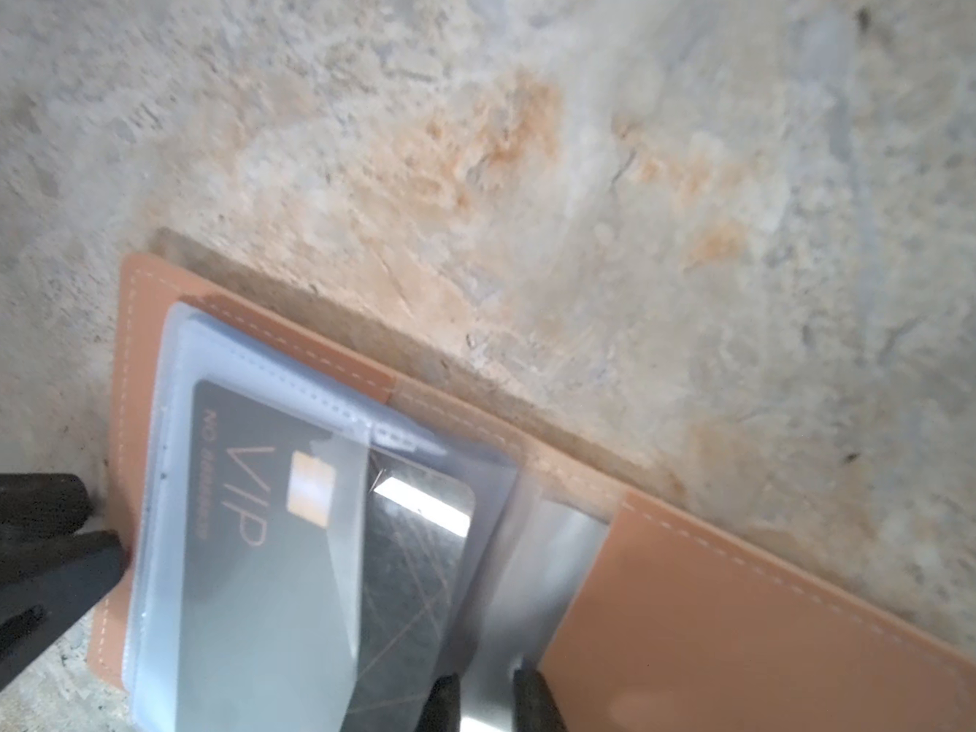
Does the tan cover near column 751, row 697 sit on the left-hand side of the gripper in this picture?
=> No
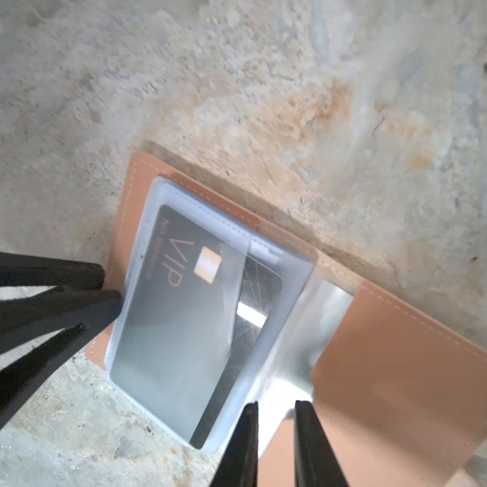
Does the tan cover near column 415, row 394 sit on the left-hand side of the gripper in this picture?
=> No
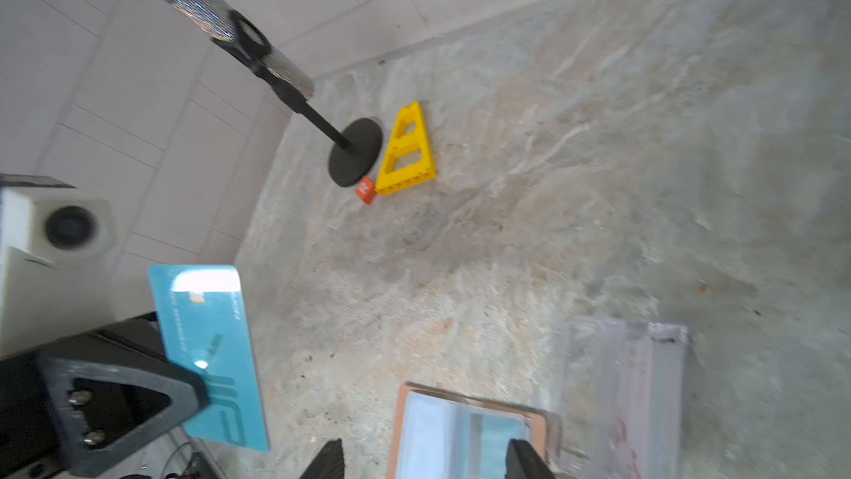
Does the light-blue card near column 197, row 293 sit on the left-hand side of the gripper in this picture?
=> Yes
